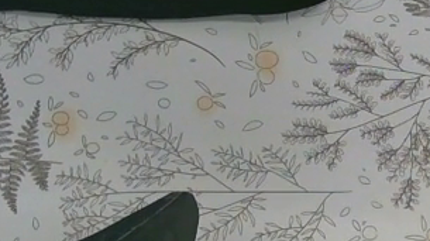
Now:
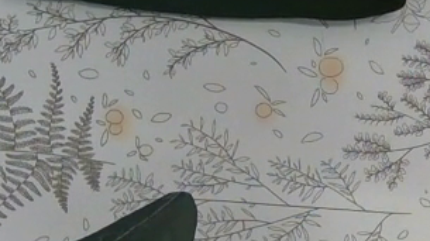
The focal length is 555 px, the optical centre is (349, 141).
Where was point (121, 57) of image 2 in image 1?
[66, 61]
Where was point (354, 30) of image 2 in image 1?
[286, 24]
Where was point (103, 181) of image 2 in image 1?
[51, 180]
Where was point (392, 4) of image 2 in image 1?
out of view
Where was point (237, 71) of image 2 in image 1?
[178, 68]
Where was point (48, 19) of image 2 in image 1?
out of view
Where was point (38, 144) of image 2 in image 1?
out of view
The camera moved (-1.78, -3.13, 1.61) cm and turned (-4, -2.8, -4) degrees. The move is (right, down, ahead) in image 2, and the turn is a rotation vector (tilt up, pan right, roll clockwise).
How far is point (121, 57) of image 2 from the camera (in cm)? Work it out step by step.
Same point in image 1: (66, 61)
Lens distortion: small
Corrected for the turn = (66, 61) rotated by (4, 2.8, 4) degrees = (103, 5)
Parallax in y = 5 − 57 = -52 px
Pixels from centre = 5 − 141 = -136 px
Depth = (focal length × move down − pixels from centre × move ahead) ÷ parallax = (555 × (-3.13) − (-136) × 1.61) ÷ (-52) = (-1737.15 − (-218.96)) ÷ (-52) = -1518.19 ÷ (-52) = 29.2 cm
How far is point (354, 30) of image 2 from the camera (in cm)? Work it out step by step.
Same point in image 1: (286, 24)
Lens distortion: small
Corrected for the turn = (286, 24) rotated by (4, 2.8, 4) degrees = (322, -20)
Parallax in y = -20 − 30 = -50 px
Pixels from centre = -20 − 141 = -161 px
Depth = (focal length × move down − pixels from centre × move ahead) ÷ parallax = (555 × (-3.13) − (-161) × 1.61) ÷ (-50) = (-1737.15 − (-259.21)) ÷ (-50) = -1477.94 ÷ (-50) = 29.6 cm
